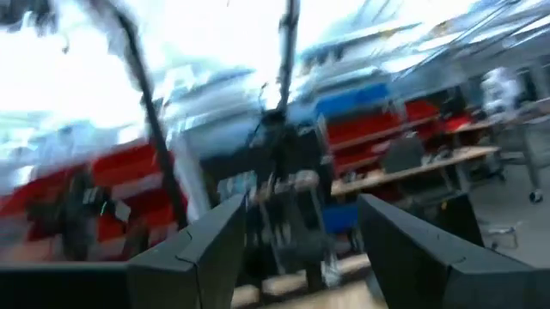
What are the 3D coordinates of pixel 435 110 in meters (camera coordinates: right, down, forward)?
(2.185, -0.628, 3.804)

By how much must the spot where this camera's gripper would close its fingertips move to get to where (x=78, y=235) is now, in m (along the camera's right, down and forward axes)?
(-1.192, 0.458, 1.536)

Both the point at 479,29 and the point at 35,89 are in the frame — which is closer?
the point at 35,89

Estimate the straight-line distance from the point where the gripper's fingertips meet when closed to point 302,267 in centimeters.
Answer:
86.6

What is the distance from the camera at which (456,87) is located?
392.0 cm

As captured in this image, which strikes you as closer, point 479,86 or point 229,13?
point 229,13

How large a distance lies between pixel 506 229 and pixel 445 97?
6.167 ft

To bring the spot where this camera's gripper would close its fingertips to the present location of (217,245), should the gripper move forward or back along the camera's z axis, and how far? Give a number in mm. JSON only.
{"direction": "back", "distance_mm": 40}

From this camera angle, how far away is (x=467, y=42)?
4.084 m

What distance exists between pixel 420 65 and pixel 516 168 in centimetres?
196.9

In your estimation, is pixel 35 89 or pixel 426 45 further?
pixel 426 45

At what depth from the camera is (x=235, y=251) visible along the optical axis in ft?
0.288

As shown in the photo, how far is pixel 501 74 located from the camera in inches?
135.89

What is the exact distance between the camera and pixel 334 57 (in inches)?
161.29

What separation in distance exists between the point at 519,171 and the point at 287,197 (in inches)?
170.73

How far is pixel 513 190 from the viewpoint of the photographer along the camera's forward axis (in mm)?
3829

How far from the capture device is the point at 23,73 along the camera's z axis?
8.965 ft

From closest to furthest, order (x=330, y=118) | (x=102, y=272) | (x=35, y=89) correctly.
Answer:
(x=102, y=272) < (x=35, y=89) < (x=330, y=118)

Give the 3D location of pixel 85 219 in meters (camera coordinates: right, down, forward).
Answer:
(-1.169, 0.389, 1.689)

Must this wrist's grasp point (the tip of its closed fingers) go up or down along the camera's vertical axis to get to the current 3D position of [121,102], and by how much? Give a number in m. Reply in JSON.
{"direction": "up", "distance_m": 0.666}

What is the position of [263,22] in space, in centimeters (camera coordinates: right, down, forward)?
(-14.9, -151.8, 315.6)

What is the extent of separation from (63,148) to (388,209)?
4.105 meters

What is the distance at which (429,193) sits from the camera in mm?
3220

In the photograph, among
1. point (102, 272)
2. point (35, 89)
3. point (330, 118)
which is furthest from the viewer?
point (330, 118)

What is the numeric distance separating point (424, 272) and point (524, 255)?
3.177 metres

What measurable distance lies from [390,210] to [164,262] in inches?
2.65

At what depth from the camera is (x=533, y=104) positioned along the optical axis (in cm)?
330.5
